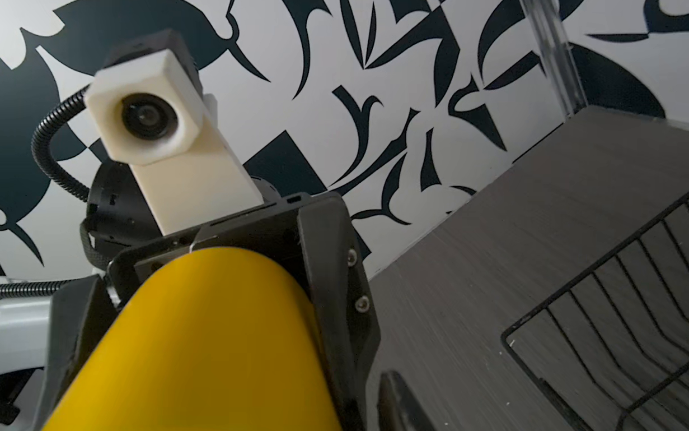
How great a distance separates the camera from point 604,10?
1.817 ft

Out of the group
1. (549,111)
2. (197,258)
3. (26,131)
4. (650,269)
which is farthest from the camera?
(549,111)

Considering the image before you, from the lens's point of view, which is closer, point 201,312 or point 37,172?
point 201,312

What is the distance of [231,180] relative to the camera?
0.162m

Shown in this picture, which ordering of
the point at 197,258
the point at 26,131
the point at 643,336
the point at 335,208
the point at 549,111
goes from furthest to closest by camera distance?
the point at 549,111 > the point at 26,131 > the point at 643,336 > the point at 335,208 > the point at 197,258

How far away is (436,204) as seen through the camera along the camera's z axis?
2.423 ft

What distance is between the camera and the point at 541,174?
0.627 metres

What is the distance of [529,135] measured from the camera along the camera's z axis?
28.97 inches

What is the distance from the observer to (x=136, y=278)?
6.55 inches

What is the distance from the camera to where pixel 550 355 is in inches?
17.80

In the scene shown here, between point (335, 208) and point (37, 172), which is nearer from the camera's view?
point (335, 208)

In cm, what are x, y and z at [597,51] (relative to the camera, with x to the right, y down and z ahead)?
(40.0, -24.6, 60.8)

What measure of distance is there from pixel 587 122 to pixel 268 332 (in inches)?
27.98

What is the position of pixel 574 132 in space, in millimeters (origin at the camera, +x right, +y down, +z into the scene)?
(380, -132, 648)

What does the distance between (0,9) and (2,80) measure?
0.087 m

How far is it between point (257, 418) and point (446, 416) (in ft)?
1.485

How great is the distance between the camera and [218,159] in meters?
0.158

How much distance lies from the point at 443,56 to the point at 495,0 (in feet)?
0.393

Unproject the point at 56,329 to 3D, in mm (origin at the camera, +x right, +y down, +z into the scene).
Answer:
(-105, 38, 134)

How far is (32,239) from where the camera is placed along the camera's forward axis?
1.830 ft

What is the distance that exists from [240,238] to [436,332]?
450mm

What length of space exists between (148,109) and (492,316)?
0.493 metres

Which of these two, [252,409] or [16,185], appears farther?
[16,185]
